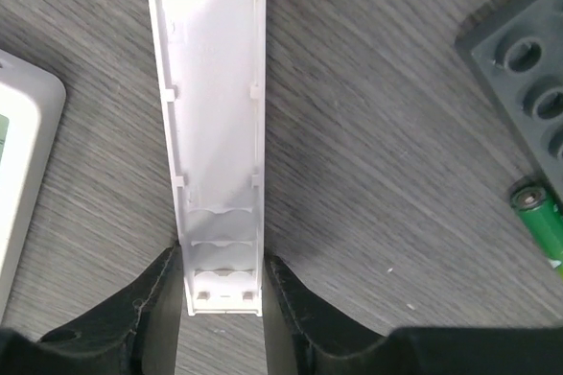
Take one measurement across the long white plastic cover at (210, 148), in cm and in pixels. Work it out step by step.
Actual size ~ 2.8 cm
Endpoints: (168, 148), (263, 148)
Size in the image = 263 - 168 = 95 px
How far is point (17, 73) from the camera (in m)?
0.107
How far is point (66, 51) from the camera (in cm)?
11.4
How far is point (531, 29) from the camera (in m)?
0.097
